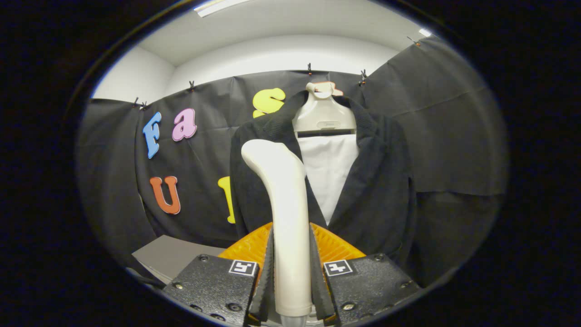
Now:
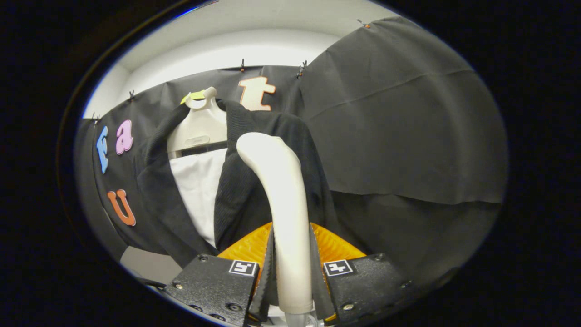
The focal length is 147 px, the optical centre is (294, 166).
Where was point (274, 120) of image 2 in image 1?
[383, 119]
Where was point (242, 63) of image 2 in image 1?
[309, 67]
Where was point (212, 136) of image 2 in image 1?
[341, 122]
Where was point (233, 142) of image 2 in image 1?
[365, 130]
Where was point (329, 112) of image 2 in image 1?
[397, 119]
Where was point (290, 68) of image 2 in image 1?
[353, 76]
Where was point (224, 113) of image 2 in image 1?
[344, 106]
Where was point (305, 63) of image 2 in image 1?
[364, 72]
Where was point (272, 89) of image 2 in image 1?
[340, 94]
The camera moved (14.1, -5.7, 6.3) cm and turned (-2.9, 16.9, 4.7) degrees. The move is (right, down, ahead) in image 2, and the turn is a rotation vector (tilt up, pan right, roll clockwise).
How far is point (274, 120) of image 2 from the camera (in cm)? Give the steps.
Match in image 1: (383, 119)
Lens distortion: too large to triangulate
Depth ≈ 24.8 cm
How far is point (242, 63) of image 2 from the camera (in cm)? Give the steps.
Match in image 1: (309, 67)
Lens distortion: too large to triangulate
Depth ≈ 63.6 cm
